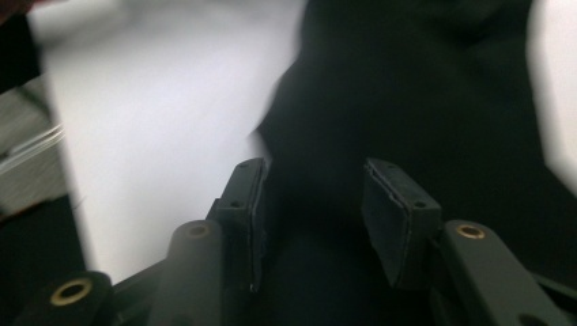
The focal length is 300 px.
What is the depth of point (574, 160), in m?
0.151
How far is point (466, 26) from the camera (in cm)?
22.0
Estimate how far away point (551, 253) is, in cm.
11.2
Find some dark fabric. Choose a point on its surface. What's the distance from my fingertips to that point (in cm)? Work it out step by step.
Where the fingertips would meet: pixel (311, 179), depth ≈ 11.2 cm
Dark fabric: pixel (403, 91), depth ≈ 19.3 cm
Ahead = object depth - fingertip depth = 19.3 - 11.2 = 8.1 cm
Right of the fingertips ≈ 6.7 cm
Down from the fingertips ≈ -5.3 cm
Total distance = √(ahead² + right² + down²) = √(8.1² + 6.7² + (-5.3)²) = 11.8 cm
